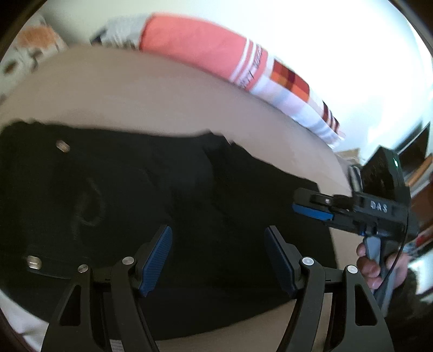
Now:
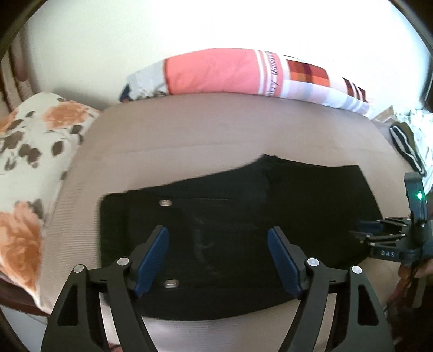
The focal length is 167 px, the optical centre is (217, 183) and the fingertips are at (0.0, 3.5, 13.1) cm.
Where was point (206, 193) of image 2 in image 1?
[121, 152]
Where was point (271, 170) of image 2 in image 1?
[216, 152]
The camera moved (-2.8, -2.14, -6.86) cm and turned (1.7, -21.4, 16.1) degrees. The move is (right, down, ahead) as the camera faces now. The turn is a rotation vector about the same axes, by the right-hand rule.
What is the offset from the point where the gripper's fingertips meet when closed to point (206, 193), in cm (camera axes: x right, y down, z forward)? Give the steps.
Same point in image 1: (121, 152)
Lens distortion: too large to triangulate
Estimated depth ~ 24.8 cm
Right of the camera = (x - centre x) * depth / focal length = (206 - 217) * 24.8 / 167 = -1.6 cm
Down from the camera = (y - centre y) * depth / focal length = (193 - 183) * 24.8 / 167 = 1.5 cm
From the fingertips = (right, down, depth) - fingertips = (-1.6, 1.5, 24.8) - (0.0, 3.5, 13.1) = (-1.6, -2.0, 11.7) cm
Between the fingers? no
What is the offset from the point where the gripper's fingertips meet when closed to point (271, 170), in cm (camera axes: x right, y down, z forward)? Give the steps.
Same point in image 1: (216, 152)
Lens distortion: small
With the camera's turn undone = (216, 152) rotated by (-1.7, 21.4, -16.1) degrees = (272, 148)
Disparity in y = 148 - 170 = -22 px
Pixels from centre = 148 - 183 = -35 px
Depth = (focal length * move down - pixels from centre * move ahead) / disparity = (167 * (-2.14) - (-35) * (-6.86)) / (-22) = (-357.38 - 240.1) / (-22) = -597.48 / (-22) = 27.2 cm
Right of the camera ~ 9.2 cm
Down from the camera ~ -2.1 cm
From the fingertips = (right, down, depth) - fingertips = (9.2, -2.1, 27.2) - (0.0, 3.5, 13.1) = (9.2, -5.6, 14.1) cm
Between the fingers? no
